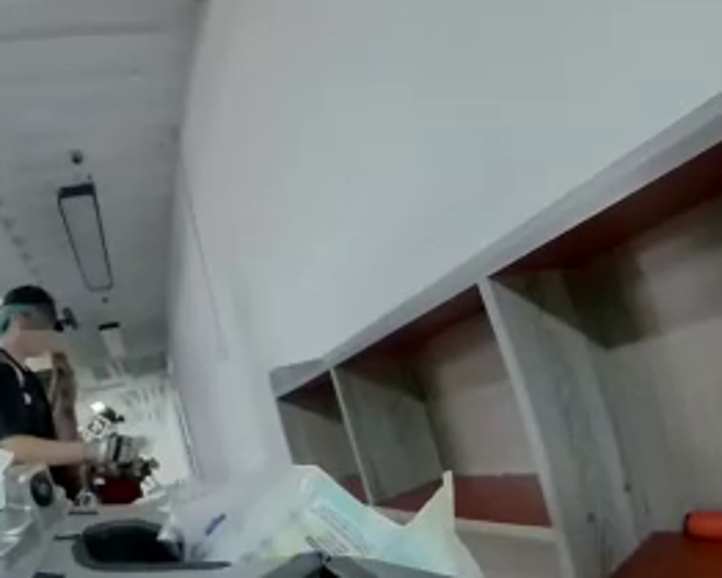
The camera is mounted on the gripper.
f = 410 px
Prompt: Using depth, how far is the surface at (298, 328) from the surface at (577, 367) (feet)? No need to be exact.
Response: Roughly 3 ft

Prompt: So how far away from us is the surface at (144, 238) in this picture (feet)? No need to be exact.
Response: Roughly 10 ft

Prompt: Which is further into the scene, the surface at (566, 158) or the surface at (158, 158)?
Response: The surface at (158, 158)

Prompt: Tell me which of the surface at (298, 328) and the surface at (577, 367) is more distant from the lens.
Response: The surface at (298, 328)

